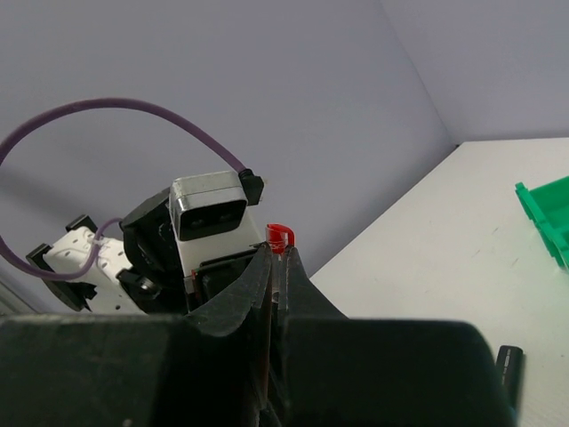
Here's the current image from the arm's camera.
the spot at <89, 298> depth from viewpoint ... 498 millimeters
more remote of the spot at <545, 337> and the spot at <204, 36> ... the spot at <204, 36>
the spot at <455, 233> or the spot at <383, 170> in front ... the spot at <455, 233>
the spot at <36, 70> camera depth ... 617 millimeters
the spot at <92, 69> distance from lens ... 646 millimeters
